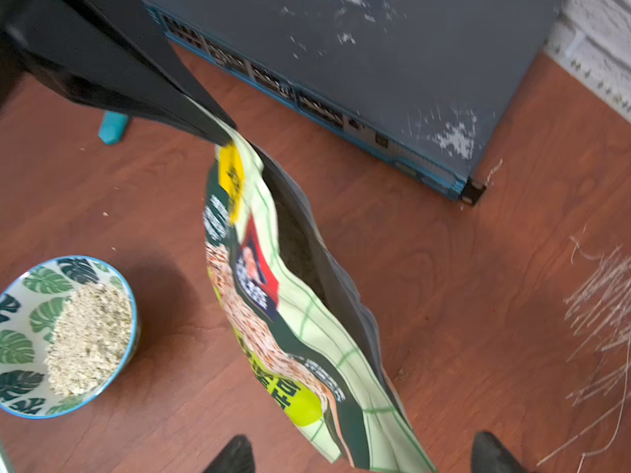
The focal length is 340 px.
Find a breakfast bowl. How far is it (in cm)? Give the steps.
Position in the image: (9, 346)
Edges: (7, 287), (106, 387)
Apparent size = sqrt((106 - 7)^2 + (387 - 287)^2) = 141 px
True size ≈ 11.8 cm
Distance = focal length * true size / apparent size = 340 * 11.8 / 141 = 28.5 cm
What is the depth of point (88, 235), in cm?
36.3
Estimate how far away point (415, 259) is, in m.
0.36
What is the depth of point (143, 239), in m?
0.36
